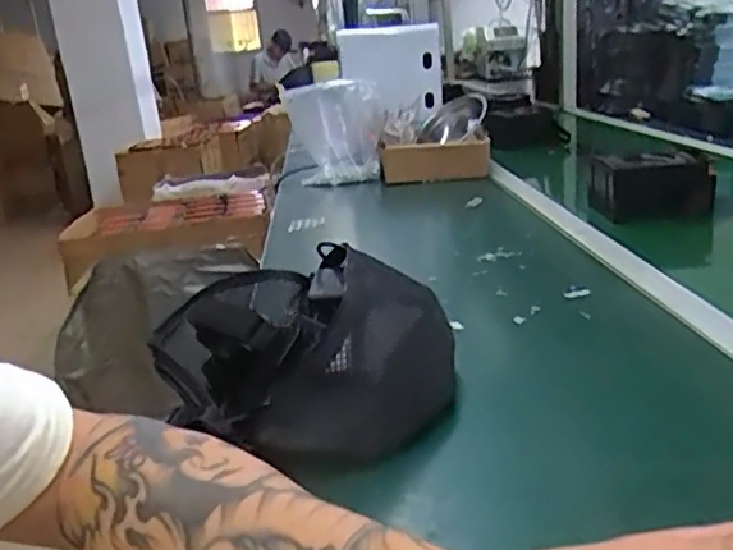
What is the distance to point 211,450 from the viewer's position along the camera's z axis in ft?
1.203

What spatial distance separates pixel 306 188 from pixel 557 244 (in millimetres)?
595

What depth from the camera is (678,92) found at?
1678mm

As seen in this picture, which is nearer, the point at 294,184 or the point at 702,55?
the point at 294,184

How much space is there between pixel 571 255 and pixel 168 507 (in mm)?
662

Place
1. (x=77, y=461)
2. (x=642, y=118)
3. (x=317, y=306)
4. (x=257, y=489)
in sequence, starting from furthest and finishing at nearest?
(x=642, y=118) → (x=317, y=306) → (x=77, y=461) → (x=257, y=489)

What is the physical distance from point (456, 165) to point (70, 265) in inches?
47.48

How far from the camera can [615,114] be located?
6.026 feet

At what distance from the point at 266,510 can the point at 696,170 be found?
2.684 ft

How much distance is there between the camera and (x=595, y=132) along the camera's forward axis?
1.825m

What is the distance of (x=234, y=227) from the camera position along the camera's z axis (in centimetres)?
203.6

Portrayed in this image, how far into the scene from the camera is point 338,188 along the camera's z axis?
4.534 feet

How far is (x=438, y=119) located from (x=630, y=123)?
2.061ft

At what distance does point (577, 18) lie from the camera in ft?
6.480

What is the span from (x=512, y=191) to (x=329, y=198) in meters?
0.363

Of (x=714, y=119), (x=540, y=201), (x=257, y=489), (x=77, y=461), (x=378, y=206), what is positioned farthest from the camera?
(x=714, y=119)

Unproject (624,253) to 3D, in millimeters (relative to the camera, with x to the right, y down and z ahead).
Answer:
(303, -25, 855)

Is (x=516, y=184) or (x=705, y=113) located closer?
(x=516, y=184)

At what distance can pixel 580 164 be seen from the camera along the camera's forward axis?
184.6 cm

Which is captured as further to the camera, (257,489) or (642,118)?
(642,118)

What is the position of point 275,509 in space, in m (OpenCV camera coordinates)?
(-0.040, 0.102, 0.317)

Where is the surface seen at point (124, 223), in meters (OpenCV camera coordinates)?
(-0.673, -0.144, 2.028)

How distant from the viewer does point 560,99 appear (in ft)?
6.828
